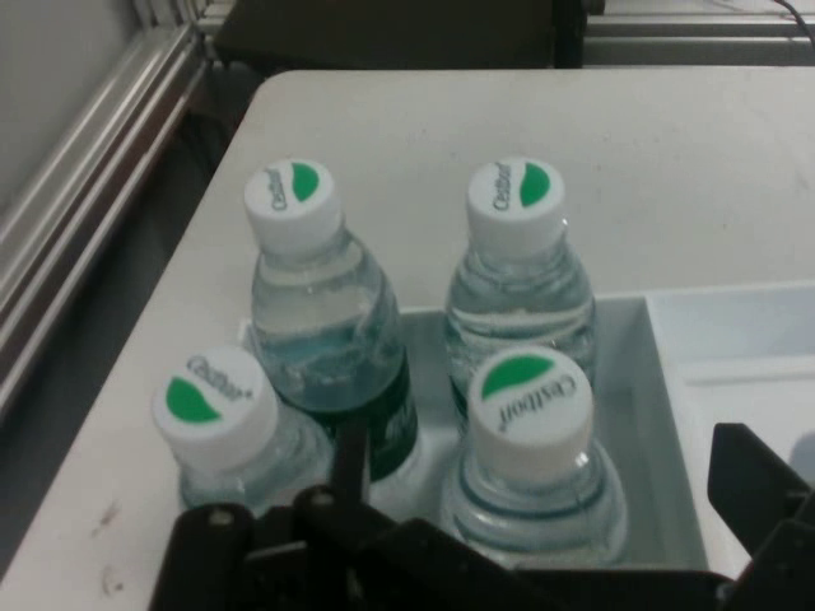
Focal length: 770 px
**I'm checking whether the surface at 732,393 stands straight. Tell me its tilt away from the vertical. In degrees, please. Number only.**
86

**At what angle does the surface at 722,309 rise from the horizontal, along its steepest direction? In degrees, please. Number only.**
75

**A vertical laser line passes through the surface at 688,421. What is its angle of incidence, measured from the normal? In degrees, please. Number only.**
23

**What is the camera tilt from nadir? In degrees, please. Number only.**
40

